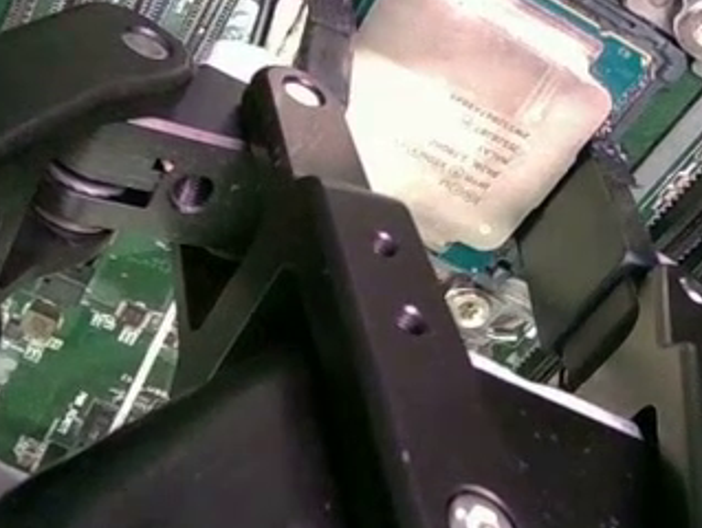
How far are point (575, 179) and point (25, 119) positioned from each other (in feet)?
0.292

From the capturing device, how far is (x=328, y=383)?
7.5cm

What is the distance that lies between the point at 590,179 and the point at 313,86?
0.051 metres

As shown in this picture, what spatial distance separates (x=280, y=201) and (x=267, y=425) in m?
0.029

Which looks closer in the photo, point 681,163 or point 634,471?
point 634,471

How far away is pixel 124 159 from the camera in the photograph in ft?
0.325

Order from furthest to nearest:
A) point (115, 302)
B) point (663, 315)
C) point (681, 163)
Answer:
point (115, 302), point (681, 163), point (663, 315)

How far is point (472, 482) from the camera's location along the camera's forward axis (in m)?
0.066

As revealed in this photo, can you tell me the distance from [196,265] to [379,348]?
46 mm

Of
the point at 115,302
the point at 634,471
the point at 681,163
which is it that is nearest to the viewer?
the point at 634,471

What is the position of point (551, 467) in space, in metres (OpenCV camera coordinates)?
(0.018, 0.018, 0.081)

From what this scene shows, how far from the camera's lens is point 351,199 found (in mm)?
87

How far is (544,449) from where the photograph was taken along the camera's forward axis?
0.083m

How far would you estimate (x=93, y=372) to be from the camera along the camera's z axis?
20.2 cm

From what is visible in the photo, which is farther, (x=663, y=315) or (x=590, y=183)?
(x=590, y=183)

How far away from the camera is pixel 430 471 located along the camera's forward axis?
0.213ft

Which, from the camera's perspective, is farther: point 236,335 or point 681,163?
point 681,163

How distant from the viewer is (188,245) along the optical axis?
11.1 cm

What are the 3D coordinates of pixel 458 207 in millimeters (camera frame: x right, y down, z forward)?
(18, -10, 146)

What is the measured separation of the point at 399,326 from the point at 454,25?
0.071 m

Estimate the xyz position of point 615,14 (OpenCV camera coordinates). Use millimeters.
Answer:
(43, -41, 138)

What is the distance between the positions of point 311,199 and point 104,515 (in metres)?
0.037

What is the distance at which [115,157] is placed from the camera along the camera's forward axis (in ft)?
0.324
